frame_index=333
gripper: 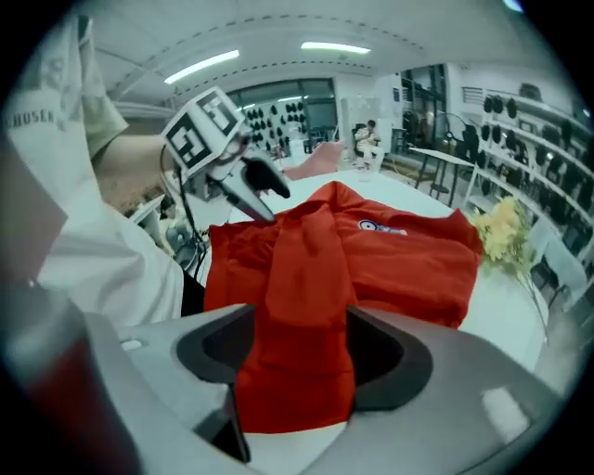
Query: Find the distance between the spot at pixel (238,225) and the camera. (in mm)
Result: About 284 mm.
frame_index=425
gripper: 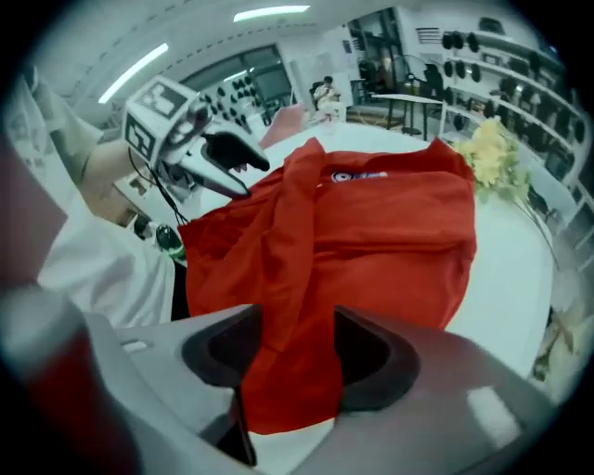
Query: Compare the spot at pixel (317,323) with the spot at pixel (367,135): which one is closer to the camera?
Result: The spot at pixel (317,323).
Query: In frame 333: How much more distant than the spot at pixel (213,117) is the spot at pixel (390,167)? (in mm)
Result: About 2812 mm.
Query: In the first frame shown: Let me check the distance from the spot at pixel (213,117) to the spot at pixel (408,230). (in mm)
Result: About 349 mm.
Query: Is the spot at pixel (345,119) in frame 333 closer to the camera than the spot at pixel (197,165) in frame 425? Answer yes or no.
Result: No.
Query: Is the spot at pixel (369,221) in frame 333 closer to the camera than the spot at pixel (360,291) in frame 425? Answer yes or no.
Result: No.
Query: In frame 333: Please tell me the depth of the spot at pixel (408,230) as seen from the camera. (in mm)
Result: About 228 mm.
